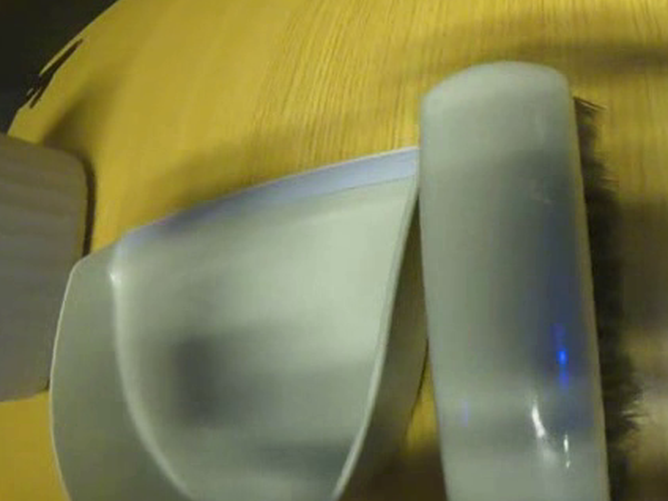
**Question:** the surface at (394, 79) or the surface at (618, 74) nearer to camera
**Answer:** The surface at (618, 74) sits closer.

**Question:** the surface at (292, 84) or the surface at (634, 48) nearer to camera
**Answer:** The surface at (634, 48) sits closer.

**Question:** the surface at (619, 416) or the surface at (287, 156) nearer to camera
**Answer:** The surface at (619, 416) sits closer.

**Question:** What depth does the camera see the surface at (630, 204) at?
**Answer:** The surface at (630, 204) sits about 14.3 cm away.

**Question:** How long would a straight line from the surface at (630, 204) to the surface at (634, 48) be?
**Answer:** Approximately 7.6 cm.

